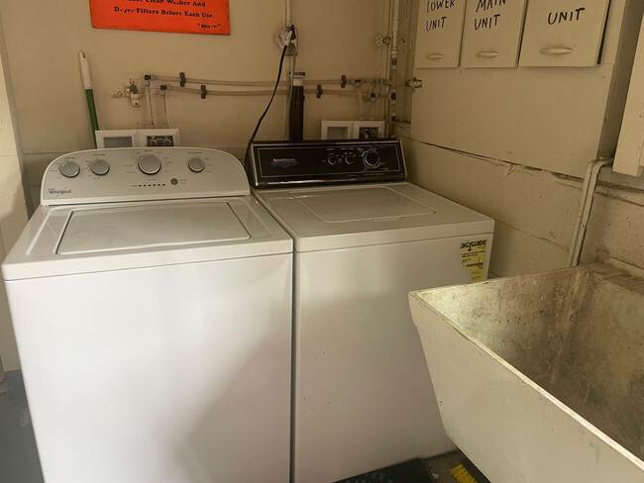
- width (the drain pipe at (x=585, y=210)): 0.03 m
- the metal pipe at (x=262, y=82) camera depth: 2.98 m
